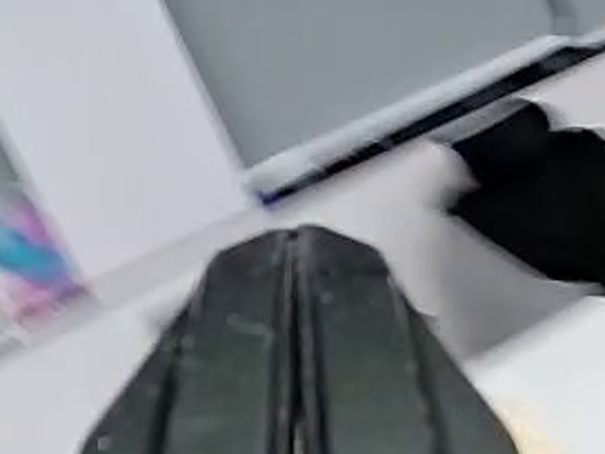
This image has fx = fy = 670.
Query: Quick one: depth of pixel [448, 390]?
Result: 2.5 in
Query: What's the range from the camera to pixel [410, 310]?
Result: 2.8 in
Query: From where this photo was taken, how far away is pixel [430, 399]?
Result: 2.5 in
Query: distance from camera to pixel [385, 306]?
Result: 2.8 in
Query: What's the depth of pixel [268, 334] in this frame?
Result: 2.7 in
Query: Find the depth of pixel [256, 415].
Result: 2.4 in
